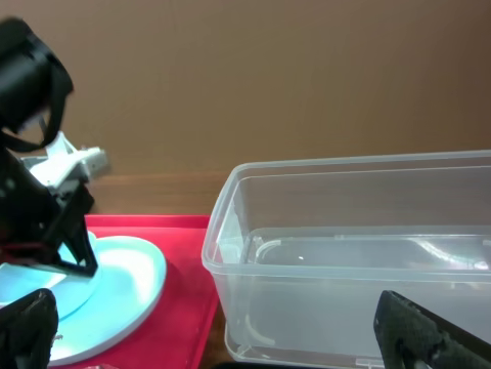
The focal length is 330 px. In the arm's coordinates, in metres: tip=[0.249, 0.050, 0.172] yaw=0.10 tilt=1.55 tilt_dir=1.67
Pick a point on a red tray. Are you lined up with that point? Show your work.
Red tray: at (165, 343)
Where the gripper would land, going straight down: below the image
Error right in the image ≈ -0.074 m
Error up in the image ≈ 0.137 m
Image right, in the arm's axes = (cos(yaw), sin(yaw)) = (cos(0.10), sin(0.10)) = (0.995, 0.100)
Image up, in the arm's axes = (-sin(yaw), cos(yaw)) = (-0.100, 0.995)
Move = error right × image right + error up × image up = -0.074 × (0.995, 0.100) + 0.137 × (-0.100, 0.995) = (-0.087, 0.129) m
New position = tip + move = (0.249, 0.050) + (-0.087, 0.129) = (0.162, 0.179) m
Distance to move = √((-0.087)² + 0.129²) = 0.156 m
Lined up (within 0.02 m)? 0.156 ≥ 0.02, so no
